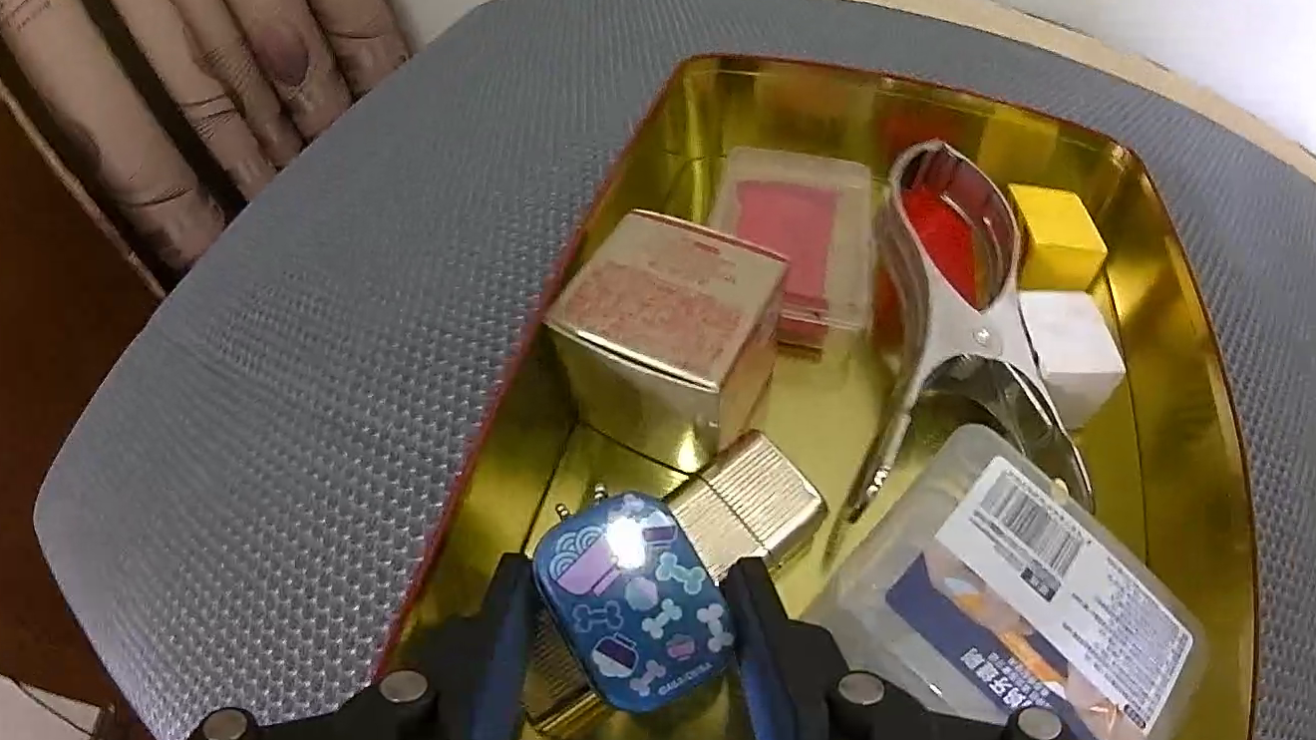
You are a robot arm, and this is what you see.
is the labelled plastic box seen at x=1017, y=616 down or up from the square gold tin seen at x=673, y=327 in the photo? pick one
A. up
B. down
B.
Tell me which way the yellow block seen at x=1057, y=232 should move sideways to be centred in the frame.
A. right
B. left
B.
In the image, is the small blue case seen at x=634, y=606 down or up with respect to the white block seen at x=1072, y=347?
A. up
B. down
B.
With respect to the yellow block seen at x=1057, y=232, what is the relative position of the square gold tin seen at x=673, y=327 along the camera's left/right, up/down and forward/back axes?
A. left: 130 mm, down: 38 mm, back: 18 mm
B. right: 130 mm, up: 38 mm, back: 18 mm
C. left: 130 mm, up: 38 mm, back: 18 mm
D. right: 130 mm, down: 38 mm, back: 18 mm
A.
